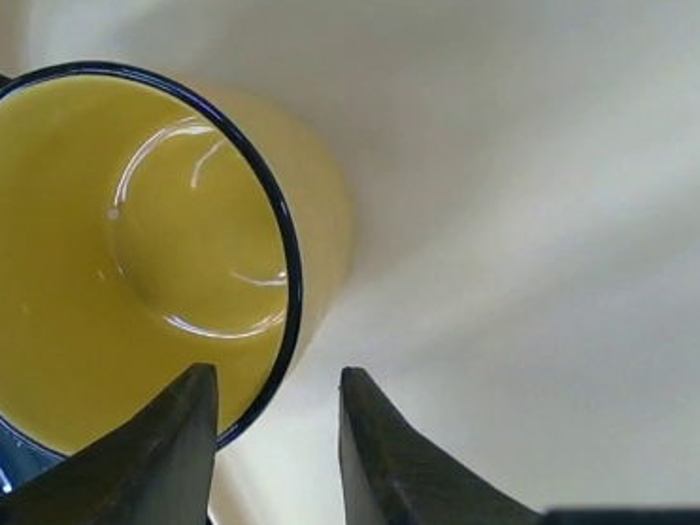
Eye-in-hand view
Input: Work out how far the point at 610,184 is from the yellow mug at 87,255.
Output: about 15.1 cm
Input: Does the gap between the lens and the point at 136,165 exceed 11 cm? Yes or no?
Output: yes
